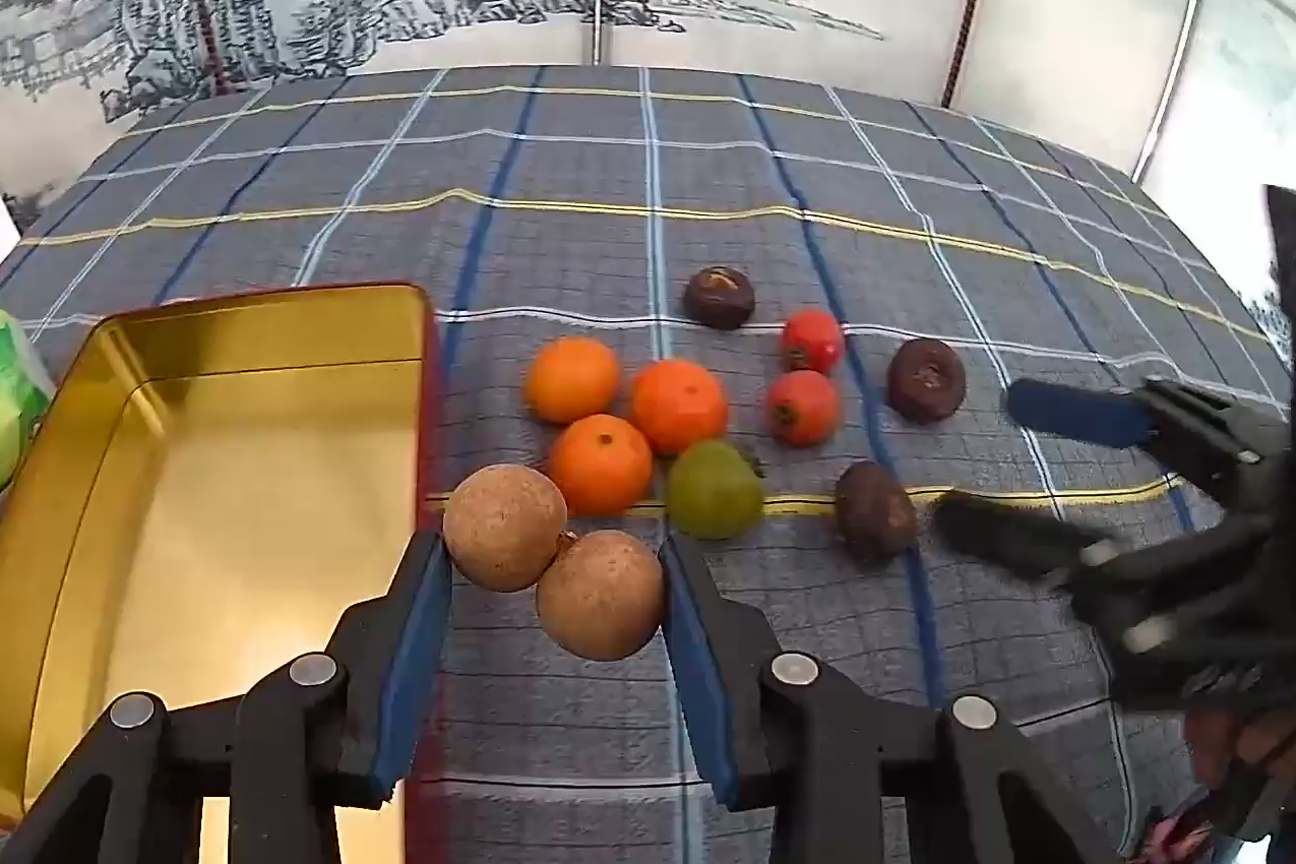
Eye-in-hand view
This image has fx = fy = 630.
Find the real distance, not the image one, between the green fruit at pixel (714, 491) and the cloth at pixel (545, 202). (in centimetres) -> 24.5 cm
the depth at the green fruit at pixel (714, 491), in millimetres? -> 216 mm
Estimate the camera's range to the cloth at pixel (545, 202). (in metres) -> 0.393 m
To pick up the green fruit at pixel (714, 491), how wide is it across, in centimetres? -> 3.5 cm
